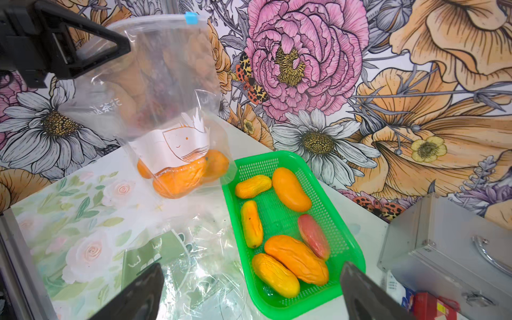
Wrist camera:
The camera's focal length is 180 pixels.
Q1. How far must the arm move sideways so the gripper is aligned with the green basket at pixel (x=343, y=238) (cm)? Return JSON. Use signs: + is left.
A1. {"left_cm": -22.0}

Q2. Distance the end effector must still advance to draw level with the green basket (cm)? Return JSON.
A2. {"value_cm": 25.3}

